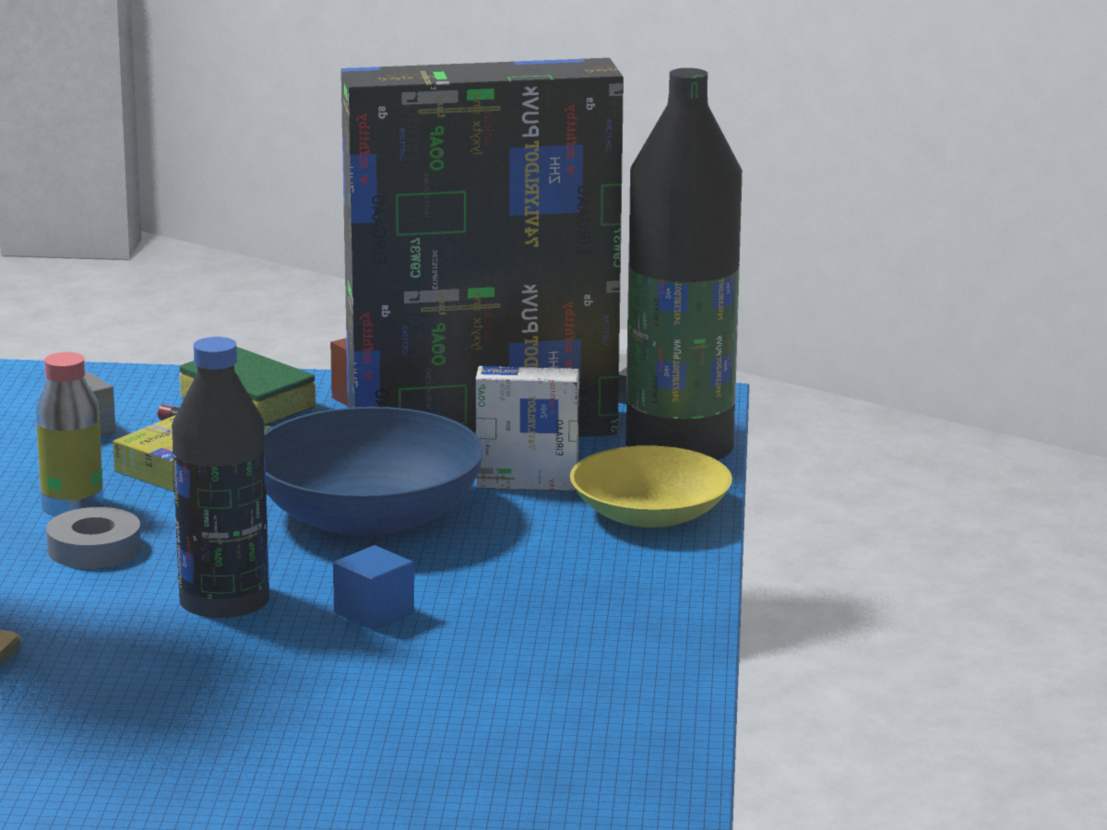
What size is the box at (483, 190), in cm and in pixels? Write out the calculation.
True size ≈ 24.3 cm
Edges: (481, 62), (487, 365)
Size in the image = √((487 - 481)² + (365 - 62)²) = 303 px
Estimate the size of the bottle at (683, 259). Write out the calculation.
True size ≈ 30.3 cm
Edges: (678, 447), (689, 67)
Size in the image = √((689 - 678)² + (447 - 67)²) = 380 px
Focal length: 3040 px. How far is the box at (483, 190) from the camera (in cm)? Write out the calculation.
Distance from the camera = focal length × true size / size in the image = 3040 × 24.3 / 303 = 243.8 cm
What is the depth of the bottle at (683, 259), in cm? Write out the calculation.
Distance from the camera = focal length × true size / size in the image = 3040 × 30.3 / 380 = 242.4 cm
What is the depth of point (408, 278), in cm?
240.6
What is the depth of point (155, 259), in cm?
553.5
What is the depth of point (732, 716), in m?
2.031
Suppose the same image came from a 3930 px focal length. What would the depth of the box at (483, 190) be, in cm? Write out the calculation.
Distance from the camera = focal length × true size / size in the image = 3930 × 24.3 / 303 = 315.2 cm
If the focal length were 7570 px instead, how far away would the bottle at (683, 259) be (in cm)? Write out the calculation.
Distance from the camera = focal length × true size / size in the image = 7570 × 30.3 / 380 = 603.6 cm
